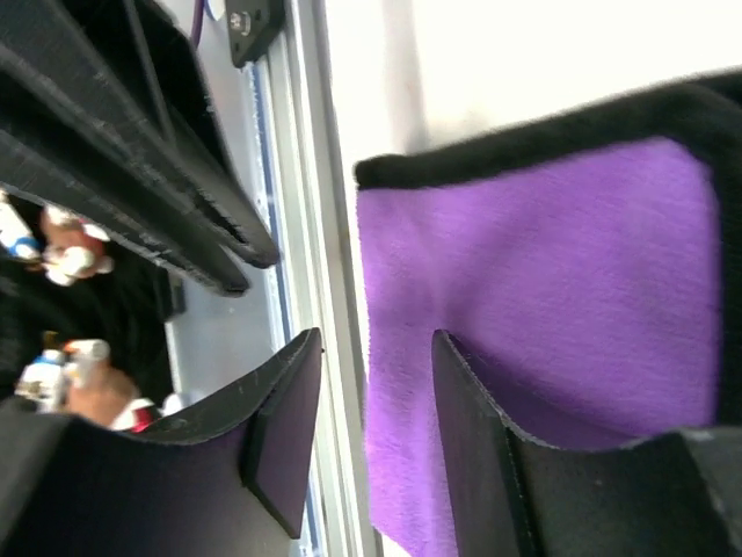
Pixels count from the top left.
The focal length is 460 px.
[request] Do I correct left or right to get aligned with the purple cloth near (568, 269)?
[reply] right
